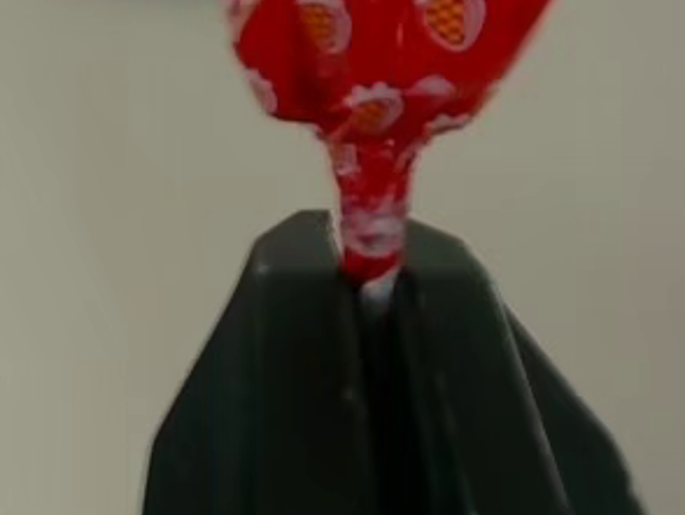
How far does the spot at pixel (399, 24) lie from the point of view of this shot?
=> about 7.0 cm
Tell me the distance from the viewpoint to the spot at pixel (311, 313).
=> about 7.5 cm
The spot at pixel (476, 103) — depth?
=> about 7.4 cm
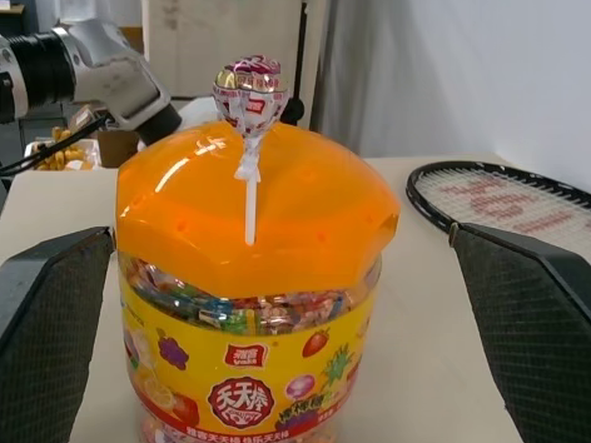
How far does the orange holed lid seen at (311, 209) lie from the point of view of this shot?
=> about 21.4 cm
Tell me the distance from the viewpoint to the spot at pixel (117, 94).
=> about 42.2 cm
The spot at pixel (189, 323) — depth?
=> about 22.1 cm
